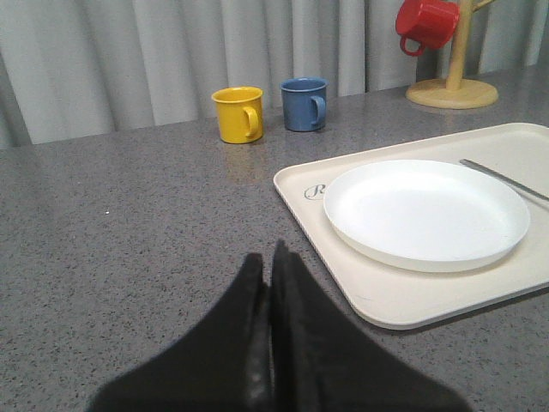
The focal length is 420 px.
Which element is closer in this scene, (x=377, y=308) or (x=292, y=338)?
(x=292, y=338)

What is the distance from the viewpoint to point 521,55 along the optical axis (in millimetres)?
894

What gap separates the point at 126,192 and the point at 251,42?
35.9 cm

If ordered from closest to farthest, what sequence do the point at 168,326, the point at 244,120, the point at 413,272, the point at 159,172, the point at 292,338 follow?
1. the point at 292,338
2. the point at 168,326
3. the point at 413,272
4. the point at 159,172
5. the point at 244,120

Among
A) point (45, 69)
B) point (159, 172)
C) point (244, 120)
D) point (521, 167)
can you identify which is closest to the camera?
point (521, 167)

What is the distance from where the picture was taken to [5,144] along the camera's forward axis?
0.694 meters

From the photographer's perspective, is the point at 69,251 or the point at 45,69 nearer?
the point at 69,251

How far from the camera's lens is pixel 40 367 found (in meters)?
0.293

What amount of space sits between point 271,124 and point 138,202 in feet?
0.942

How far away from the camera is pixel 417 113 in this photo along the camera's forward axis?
69.3cm

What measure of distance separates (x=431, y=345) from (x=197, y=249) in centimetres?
21.8

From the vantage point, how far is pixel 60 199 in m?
0.516

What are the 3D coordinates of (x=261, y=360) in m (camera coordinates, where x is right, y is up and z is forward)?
(-0.002, -0.030, 0.074)

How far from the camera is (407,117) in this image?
68.5 cm

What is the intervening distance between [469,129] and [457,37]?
0.191m

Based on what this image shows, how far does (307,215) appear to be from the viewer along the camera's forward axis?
43.7cm

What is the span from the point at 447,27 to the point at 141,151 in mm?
508

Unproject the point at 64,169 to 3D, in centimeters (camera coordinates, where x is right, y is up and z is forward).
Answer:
(-29.6, 2.4, 59.5)

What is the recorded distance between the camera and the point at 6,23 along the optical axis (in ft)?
2.011

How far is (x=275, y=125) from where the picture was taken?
2.283 feet

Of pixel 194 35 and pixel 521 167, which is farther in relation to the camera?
pixel 194 35

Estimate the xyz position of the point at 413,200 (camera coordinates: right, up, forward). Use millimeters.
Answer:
(145, -14, 445)

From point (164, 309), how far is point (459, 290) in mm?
230
